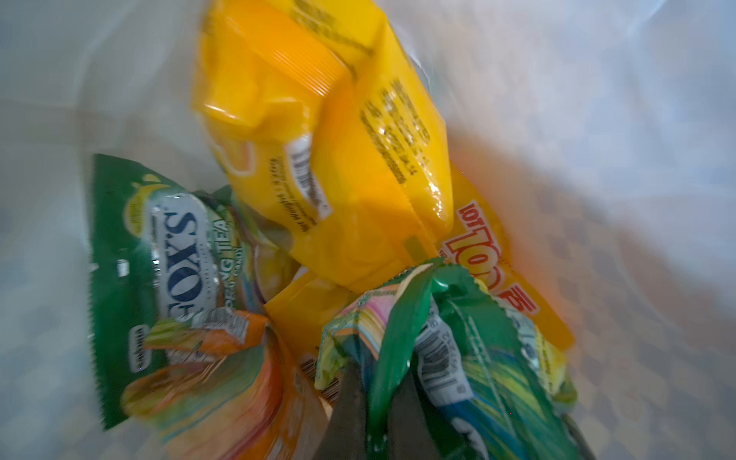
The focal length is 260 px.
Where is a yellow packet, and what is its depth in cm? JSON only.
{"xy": [343, 183], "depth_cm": 10.2}
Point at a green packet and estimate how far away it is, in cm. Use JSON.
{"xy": [170, 250], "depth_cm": 16.4}
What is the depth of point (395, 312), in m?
0.072
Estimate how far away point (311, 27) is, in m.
0.085
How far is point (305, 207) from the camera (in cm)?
11.7
